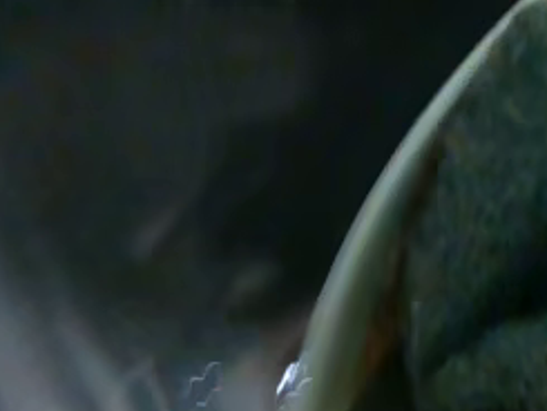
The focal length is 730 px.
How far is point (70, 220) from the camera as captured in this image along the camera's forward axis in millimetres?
105

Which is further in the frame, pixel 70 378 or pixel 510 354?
pixel 70 378

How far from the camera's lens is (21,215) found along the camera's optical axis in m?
0.107

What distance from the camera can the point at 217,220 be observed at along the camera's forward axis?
4.00 inches

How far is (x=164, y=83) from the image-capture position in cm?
9.7

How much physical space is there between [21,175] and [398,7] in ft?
0.178

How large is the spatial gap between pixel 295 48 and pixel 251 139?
13 mm

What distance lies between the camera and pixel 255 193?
0.326ft

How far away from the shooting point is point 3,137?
10.4 cm

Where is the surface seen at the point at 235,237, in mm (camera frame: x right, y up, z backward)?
(-4, -4, -102)

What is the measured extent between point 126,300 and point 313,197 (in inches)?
1.18

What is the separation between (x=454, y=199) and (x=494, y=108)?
12 mm

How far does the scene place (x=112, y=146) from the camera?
10.1 cm

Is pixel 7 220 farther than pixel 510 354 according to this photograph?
Yes

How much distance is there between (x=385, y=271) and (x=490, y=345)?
0.058 ft

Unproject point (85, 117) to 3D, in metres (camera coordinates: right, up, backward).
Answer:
(-0.023, 0.012, -0.100)

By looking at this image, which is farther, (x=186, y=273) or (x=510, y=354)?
(x=186, y=273)

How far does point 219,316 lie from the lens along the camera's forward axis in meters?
0.106

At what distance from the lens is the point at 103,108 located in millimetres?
100

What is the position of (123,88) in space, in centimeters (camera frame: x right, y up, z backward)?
(-1.8, 1.5, -9.8)

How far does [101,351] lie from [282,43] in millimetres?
51
